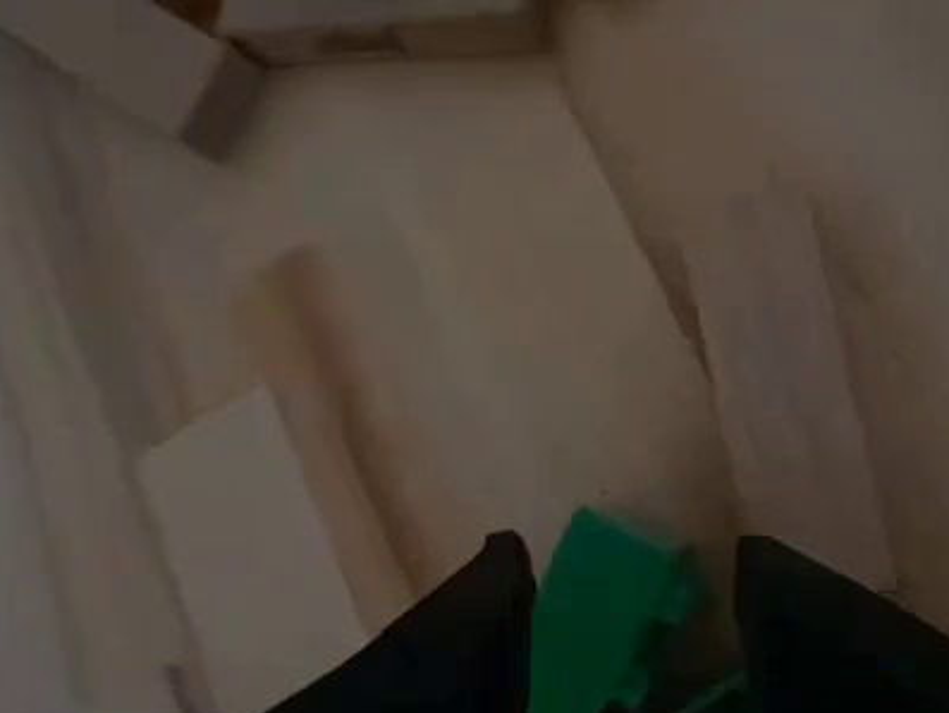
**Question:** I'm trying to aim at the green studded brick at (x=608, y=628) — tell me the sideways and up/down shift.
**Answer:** 0.2 inches left / 0.8 inches down

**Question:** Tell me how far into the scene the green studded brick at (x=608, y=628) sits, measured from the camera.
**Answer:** 5.2 inches

